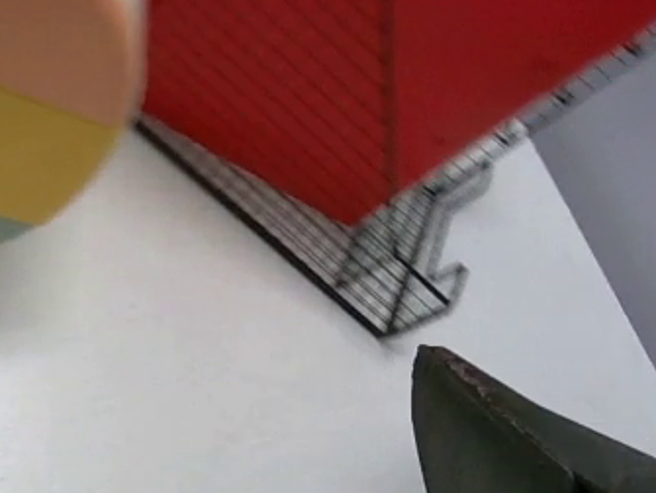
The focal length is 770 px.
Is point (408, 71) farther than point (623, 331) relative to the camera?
No

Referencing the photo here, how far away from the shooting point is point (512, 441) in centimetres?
9.9

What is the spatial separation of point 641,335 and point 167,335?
61.2 centimetres

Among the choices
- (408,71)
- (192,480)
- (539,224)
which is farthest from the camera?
(539,224)

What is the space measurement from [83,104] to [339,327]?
340mm

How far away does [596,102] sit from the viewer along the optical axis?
2.955 feet

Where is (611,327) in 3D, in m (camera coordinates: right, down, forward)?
(0.289, 0.084, 0.830)

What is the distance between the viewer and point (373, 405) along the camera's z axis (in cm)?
56.0

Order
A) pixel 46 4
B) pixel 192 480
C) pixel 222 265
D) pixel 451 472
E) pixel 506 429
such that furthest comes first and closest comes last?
pixel 222 265, pixel 192 480, pixel 46 4, pixel 451 472, pixel 506 429

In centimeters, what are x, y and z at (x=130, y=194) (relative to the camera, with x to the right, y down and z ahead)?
(-13.2, -3.5, 50.3)

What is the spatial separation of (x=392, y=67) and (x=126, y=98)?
0.25 m

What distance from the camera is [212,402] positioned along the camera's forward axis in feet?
1.55

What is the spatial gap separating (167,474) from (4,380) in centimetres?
10.7

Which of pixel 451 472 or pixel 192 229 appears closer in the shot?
pixel 451 472

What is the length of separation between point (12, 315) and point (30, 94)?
19.3cm

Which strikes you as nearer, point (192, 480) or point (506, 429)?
point (506, 429)

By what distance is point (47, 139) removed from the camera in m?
0.28

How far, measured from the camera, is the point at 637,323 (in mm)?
896

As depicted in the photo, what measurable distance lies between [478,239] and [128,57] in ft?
1.77

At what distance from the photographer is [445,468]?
0.420 ft

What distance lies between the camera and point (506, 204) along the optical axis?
2.648ft

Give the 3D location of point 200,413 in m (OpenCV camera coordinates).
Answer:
(-0.078, 0.103, 0.462)

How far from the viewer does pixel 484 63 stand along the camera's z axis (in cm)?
48.4
